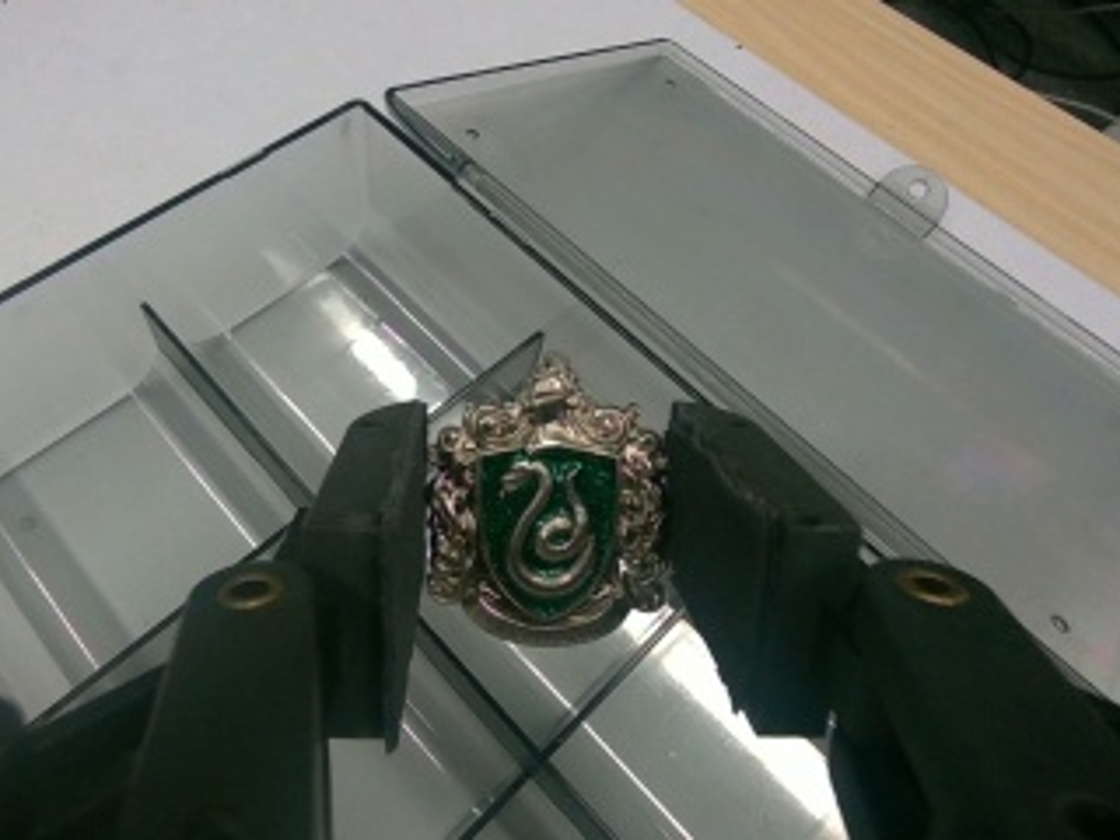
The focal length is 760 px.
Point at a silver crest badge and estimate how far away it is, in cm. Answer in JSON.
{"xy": [547, 481], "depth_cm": 8.5}
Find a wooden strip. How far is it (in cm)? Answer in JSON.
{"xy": [1107, 211], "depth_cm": 22.9}
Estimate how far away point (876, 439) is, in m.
0.182
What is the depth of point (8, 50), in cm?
22.3
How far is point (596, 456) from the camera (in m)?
0.086
